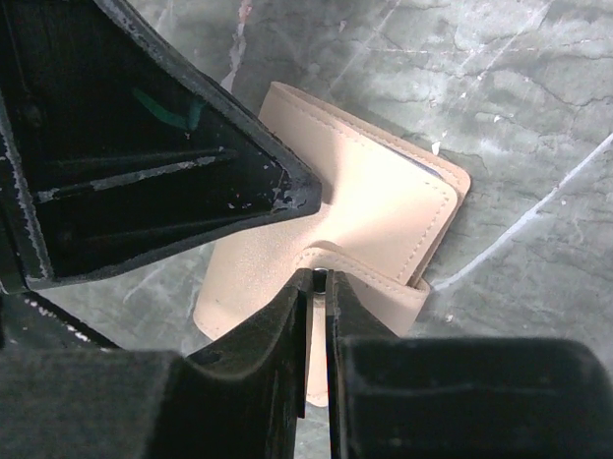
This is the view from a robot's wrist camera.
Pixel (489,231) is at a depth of 13.9 centimetres.
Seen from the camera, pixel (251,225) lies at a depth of 13.1 centimetres.
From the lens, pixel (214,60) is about 17.0 centimetres away.
